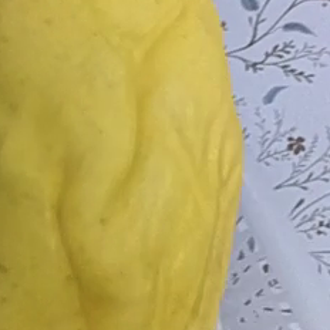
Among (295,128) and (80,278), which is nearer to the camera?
(80,278)

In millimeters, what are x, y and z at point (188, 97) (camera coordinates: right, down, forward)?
(3, -9, 62)

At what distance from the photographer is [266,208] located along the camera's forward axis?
1.012ft

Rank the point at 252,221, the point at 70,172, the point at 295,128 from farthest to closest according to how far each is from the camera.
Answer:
the point at 295,128, the point at 252,221, the point at 70,172

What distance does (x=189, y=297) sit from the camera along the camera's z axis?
0.066 m

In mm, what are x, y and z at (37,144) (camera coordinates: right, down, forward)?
(-15, -2, 56)

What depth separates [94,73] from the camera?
2.24 inches

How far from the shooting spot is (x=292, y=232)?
30.5cm

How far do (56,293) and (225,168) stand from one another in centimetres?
2.9

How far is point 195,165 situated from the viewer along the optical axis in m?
0.063

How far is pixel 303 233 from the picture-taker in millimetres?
306

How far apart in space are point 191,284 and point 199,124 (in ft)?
0.071

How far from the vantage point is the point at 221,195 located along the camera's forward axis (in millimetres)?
68

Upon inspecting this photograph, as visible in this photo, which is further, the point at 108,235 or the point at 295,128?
the point at 295,128

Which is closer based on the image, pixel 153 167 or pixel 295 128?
pixel 153 167

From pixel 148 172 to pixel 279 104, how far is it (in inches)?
11.41

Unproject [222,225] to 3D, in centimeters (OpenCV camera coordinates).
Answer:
(0.8, 0.9, 6.9)

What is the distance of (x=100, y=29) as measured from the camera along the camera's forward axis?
0.189 ft

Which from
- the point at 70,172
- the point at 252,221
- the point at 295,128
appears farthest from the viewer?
the point at 295,128

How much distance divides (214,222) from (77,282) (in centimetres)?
2.1

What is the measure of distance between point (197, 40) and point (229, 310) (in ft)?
0.808

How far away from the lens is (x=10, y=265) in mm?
57
